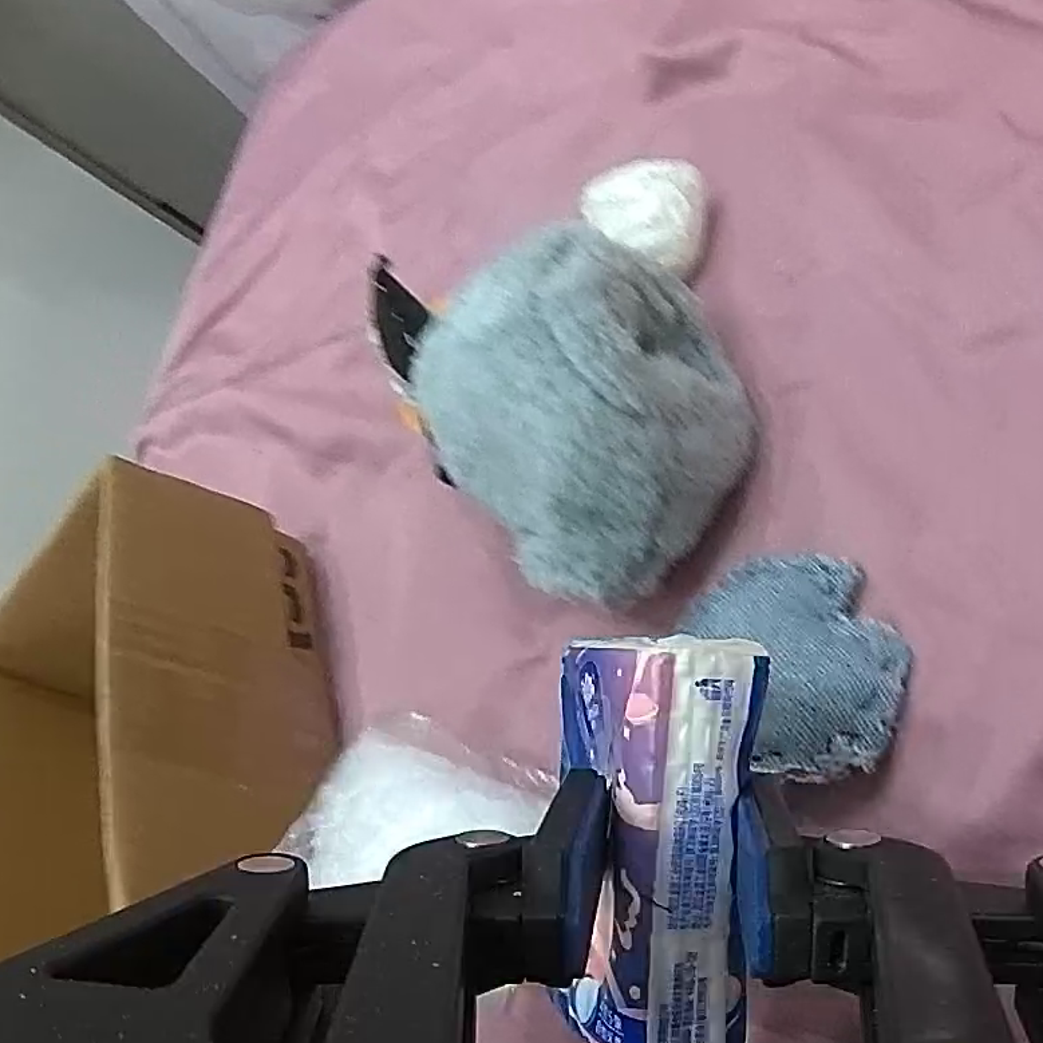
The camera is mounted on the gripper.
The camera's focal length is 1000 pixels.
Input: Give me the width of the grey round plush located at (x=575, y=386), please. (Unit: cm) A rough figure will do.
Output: 7
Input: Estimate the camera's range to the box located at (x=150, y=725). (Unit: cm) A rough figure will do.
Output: 25
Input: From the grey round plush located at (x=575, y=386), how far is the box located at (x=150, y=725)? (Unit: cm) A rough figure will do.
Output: 16
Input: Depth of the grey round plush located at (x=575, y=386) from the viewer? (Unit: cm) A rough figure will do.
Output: 21
